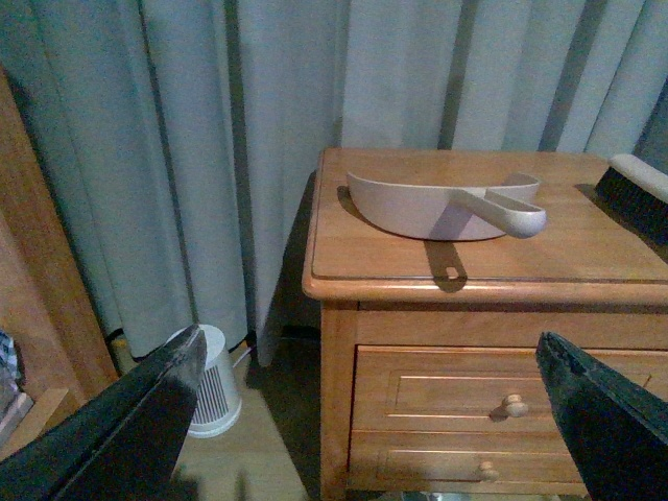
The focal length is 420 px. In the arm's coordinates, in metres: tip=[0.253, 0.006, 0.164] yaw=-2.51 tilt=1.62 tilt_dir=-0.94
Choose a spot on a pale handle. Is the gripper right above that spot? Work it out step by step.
Pale handle: at (516, 407)
Spot straight below the gripper: below the image
Offset right in the image ~ 0.208 m
Offset up in the image ~ 0.259 m
Image right, in the arm's axes = (cos(yaw), sin(yaw)) = (cos(-2.51), sin(-2.51)) = (-0.807, -0.590)
Image up, in the arm's axes = (-sin(yaw), cos(yaw)) = (0.590, -0.807)
Move = offset right * image right + offset up * image up = 0.208 * (-0.807, -0.590) + 0.259 * (0.590, -0.807) = (-0.015, -0.332) m
Target = tip + move = (0.253, 0.006) + (-0.015, -0.332) = (0.238, -0.326) m
Length of the move = sqrt((-0.015)**2 + (-0.332)**2) = 0.332 m
Lined up (within 0.02 m)? 0.332 >= 0.02, so no
